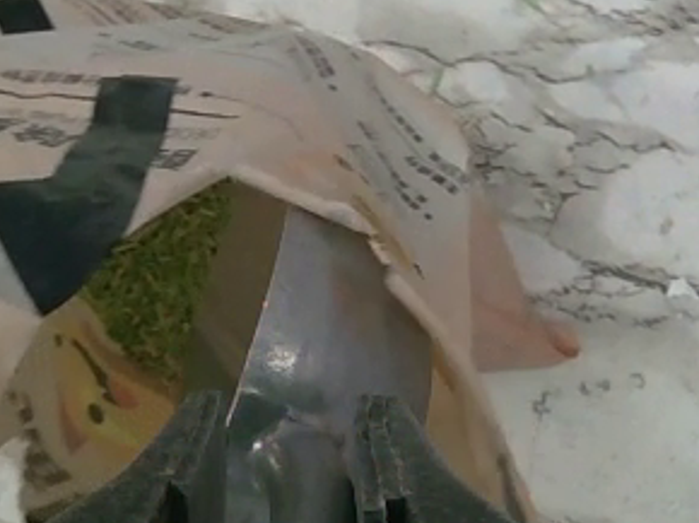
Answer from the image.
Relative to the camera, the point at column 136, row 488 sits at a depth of 0.101 metres.
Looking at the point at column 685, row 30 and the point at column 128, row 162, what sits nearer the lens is the point at column 128, row 162.
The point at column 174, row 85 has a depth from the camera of 0.221 metres.
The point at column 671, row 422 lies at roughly 0.348 metres from the camera.
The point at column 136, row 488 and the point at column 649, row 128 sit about 0.292 metres from each other.
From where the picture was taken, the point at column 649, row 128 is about 0.350 metres away.
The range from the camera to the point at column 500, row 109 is 0.364 metres.
